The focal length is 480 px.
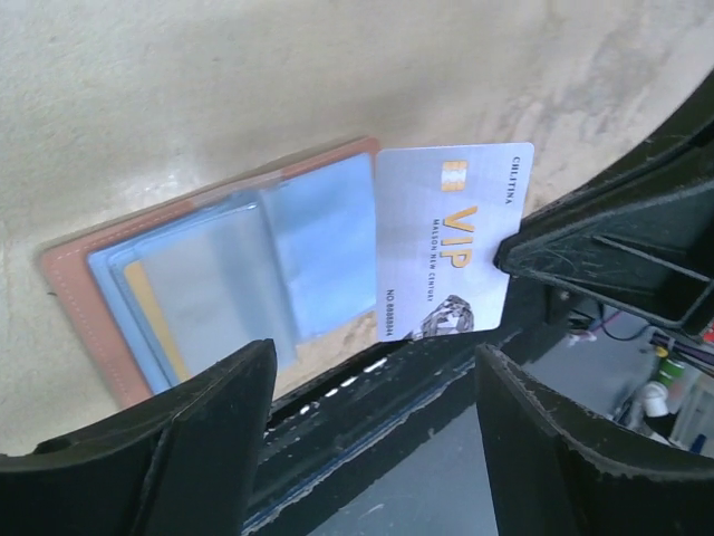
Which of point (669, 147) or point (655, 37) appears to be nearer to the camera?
point (669, 147)

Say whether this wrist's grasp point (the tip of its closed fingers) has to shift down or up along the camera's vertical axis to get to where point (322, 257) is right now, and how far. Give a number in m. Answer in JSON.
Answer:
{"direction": "up", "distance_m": 0.031}

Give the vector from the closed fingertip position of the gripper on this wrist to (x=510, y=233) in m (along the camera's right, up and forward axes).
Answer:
(0.052, 0.038, 0.027)

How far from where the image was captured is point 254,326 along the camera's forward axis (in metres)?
0.242

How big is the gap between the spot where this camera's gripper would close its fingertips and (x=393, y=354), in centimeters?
19.3

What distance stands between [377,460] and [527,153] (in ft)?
0.922

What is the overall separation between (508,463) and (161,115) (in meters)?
0.174

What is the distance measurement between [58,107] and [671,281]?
0.776ft

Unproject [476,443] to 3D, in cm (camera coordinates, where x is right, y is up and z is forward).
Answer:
(11.9, -17.3, 46.1)

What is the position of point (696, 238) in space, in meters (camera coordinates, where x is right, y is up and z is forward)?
(0.131, 0.011, 0.173)

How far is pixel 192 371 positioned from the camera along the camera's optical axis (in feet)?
0.754

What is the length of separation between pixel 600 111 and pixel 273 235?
325mm

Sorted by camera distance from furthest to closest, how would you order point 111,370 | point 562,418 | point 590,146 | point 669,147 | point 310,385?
point 590,146 → point 310,385 → point 111,370 → point 669,147 → point 562,418

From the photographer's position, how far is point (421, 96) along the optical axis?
0.881 ft

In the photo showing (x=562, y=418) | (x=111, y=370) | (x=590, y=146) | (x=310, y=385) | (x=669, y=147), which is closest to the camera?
(x=562, y=418)

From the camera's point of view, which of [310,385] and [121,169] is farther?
[310,385]

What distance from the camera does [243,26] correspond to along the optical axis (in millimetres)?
198

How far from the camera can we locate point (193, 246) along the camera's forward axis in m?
0.207

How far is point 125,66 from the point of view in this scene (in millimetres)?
179

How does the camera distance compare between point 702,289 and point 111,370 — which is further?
point 111,370

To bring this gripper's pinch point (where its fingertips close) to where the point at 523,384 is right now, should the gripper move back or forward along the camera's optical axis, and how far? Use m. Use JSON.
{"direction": "back", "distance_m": 0.046}

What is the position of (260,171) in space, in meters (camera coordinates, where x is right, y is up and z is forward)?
(-0.044, 0.044, 0.226)

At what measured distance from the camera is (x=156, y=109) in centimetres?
19.0

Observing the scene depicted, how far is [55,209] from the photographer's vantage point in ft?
0.600

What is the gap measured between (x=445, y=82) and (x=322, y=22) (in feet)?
0.291

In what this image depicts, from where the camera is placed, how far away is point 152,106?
0.621 feet

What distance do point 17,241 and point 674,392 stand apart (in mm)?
1028
